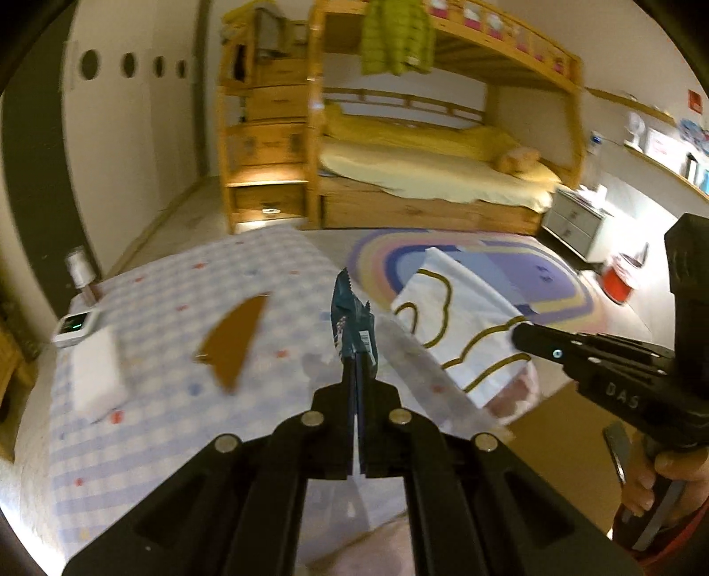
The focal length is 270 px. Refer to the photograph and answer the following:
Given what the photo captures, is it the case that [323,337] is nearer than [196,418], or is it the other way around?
[196,418]

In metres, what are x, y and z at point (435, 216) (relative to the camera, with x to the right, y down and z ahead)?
(0.454, -0.464, 1.422)

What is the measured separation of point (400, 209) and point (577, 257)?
4.031 ft

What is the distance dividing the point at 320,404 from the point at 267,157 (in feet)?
5.46

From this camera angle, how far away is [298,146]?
1.40 meters

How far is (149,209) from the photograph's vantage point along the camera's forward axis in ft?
4.27

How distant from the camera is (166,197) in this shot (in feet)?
4.89

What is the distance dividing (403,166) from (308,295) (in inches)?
46.48

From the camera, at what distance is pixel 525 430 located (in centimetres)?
31.7

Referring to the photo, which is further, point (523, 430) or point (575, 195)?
point (575, 195)

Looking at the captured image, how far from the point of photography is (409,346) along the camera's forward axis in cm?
28.2

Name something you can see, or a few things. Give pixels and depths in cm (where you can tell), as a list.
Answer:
- brown paper scrap (235,341): 26.4 cm
- checked tablecloth (169,319): 28.1 cm
- bunk bed (426,177): 127.0 cm
- white block (95,372)
- green light (75,328)
- dark blue snack wrapper (352,319)

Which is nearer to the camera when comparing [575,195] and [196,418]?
[196,418]

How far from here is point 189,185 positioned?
1840 mm

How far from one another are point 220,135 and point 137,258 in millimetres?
800

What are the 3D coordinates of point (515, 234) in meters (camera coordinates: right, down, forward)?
(1.094, -0.443, 1.584)

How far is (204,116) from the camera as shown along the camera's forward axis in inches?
72.17

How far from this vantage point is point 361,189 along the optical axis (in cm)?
127.5
